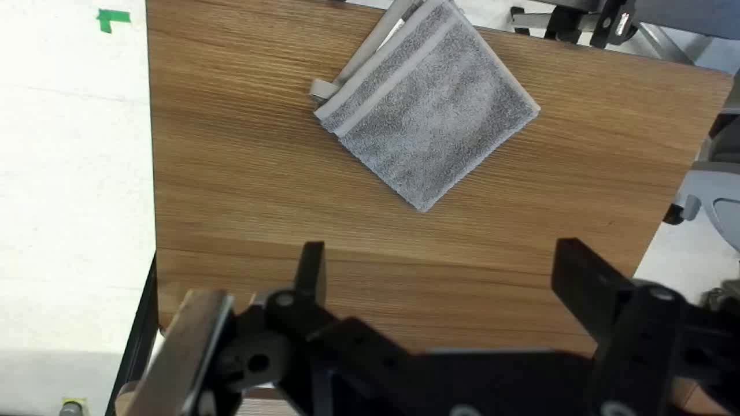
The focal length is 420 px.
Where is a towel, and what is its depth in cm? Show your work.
Position in the image: (433, 110)
Opposite edges: (360, 161), (490, 48)
Size in pixels = √((490 - 360)² + (161 - 48)²) = 172 px
True size ≈ 16.8 cm
Distance = focal length × true size / size in pixels = 420 × 16.8 / 172 = 41.0 cm
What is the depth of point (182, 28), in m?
0.398
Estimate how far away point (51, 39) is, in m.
1.053
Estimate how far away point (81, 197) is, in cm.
123.4
